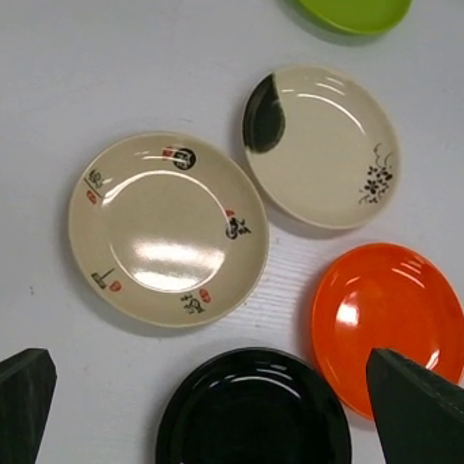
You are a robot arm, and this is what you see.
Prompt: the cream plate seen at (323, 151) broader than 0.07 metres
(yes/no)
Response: Yes.

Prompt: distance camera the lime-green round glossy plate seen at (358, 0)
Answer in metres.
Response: 0.510 metres.

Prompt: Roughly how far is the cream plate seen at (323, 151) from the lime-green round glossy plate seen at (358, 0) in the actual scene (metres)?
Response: 0.170 metres.

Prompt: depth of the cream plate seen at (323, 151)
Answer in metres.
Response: 0.466 metres.

